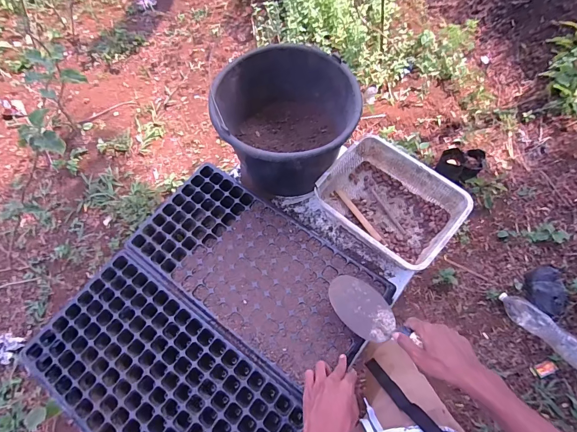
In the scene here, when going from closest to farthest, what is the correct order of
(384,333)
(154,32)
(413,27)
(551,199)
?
(384,333) < (551,199) < (413,27) < (154,32)

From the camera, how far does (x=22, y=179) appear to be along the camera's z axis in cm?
192.5

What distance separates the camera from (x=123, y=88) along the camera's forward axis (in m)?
1.997

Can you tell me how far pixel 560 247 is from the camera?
1.443 meters

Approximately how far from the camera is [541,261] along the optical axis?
1427mm

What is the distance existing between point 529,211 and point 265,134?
1356 millimetres

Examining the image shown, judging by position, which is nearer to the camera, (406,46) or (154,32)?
(406,46)

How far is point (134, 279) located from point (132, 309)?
2.45 inches

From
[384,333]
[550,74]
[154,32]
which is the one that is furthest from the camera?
[154,32]

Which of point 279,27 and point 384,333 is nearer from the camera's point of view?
point 384,333

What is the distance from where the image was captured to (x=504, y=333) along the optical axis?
129.5 cm

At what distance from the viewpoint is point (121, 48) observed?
2.117m

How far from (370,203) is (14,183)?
80.09 inches

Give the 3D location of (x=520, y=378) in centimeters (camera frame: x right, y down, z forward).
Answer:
(82.5, 57.9, 121.5)

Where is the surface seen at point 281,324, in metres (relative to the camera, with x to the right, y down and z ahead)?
(-0.014, 0.212, 0.666)

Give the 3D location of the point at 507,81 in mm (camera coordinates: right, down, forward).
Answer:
(1276, -786, 1986)

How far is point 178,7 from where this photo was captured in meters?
2.381

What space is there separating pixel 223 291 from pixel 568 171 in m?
1.789

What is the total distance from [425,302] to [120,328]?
3.773ft

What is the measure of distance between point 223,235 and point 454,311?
3.494 ft

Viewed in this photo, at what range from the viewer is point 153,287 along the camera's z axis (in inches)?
28.21

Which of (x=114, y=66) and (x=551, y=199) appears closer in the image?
(x=551, y=199)

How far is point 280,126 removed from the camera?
87.2cm
